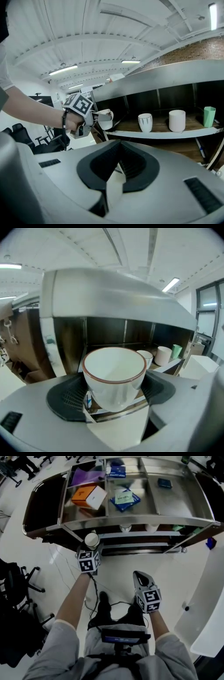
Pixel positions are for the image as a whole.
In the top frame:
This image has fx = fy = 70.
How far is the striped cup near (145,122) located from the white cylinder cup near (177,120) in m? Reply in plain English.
That's roughly 0.158 m.
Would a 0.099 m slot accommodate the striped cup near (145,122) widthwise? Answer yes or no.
yes
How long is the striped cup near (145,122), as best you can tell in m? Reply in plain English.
It measures roughly 0.109 m.
